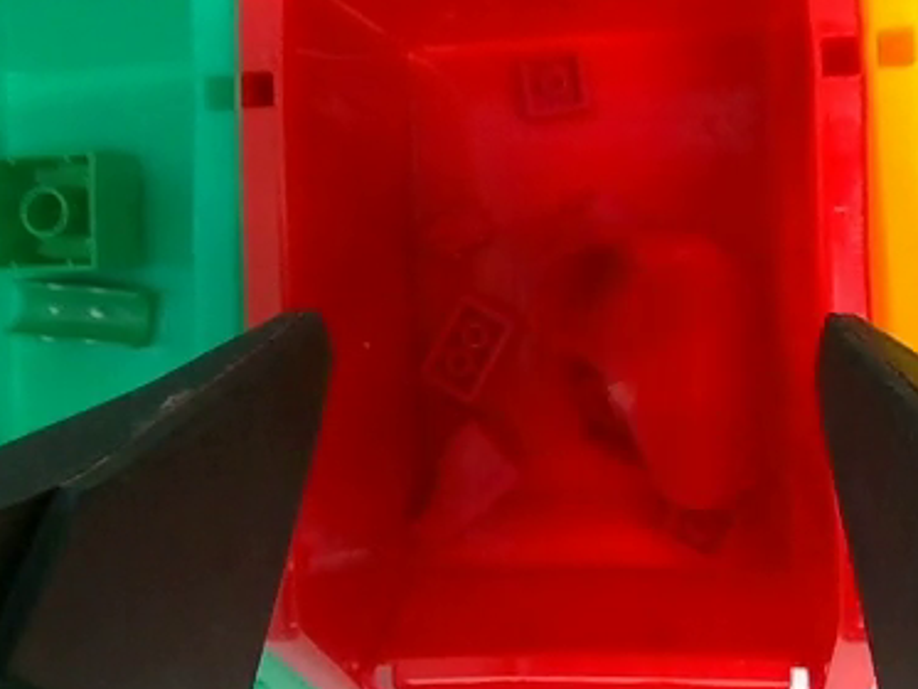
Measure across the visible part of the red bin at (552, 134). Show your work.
Actual size ≈ 11.5 cm
Edges: (250, 312), (862, 299)
Size in the image = sqrt((862 - 250)^2 + (312 - 299)^2) = 612 px
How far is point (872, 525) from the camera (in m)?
0.112
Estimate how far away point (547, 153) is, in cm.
25.5
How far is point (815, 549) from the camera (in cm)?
19.5
